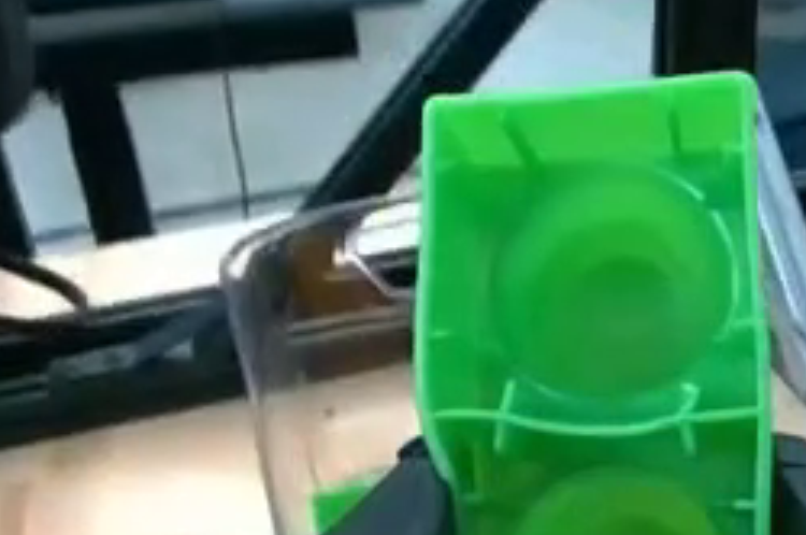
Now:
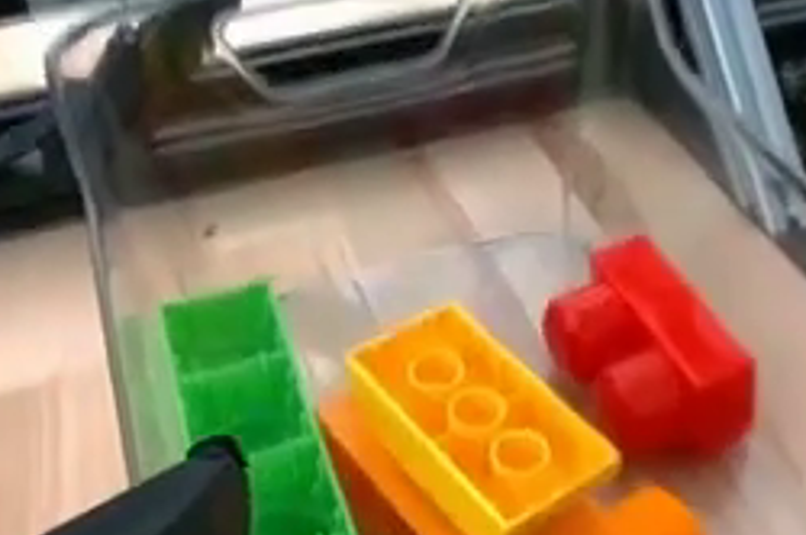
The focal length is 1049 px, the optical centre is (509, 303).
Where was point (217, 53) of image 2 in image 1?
[348, 258]
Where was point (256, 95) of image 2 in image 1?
[380, 294]
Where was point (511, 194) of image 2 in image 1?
hidden
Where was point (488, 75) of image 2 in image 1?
hidden
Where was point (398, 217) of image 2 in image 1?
hidden
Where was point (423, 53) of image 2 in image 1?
hidden
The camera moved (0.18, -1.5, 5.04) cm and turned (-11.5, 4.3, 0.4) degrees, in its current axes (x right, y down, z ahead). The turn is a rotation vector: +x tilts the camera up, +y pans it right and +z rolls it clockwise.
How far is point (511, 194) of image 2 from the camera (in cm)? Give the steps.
In image 1: hidden, so can't triangulate
Estimated depth: about 39.5 cm
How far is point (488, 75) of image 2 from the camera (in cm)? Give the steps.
In image 1: hidden, so can't triangulate
Estimated depth: about 43.4 cm
